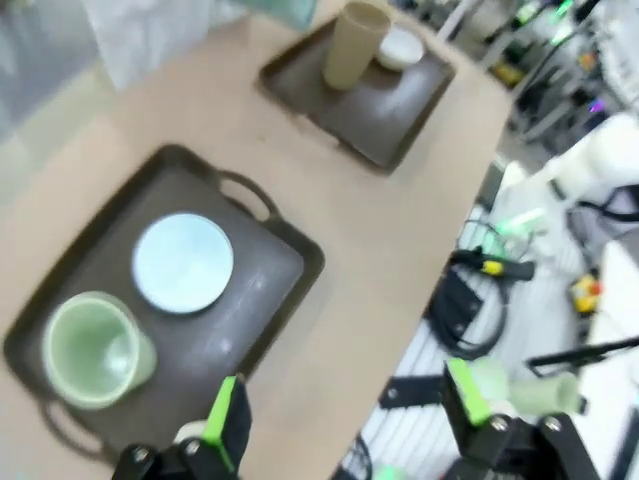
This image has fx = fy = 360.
Operator: I want to know how far the point at (374, 68) is from the camera.
Robot: Approx. 25.9 inches.
Operator: Which is nearer to us in this shot, the point at (290, 137) or the point at (549, 335)?
Robot: The point at (290, 137).
Operator: Need to know how much deeper the point at (600, 162) is than the point at (111, 152).
Robot: Approx. 3.3 inches.
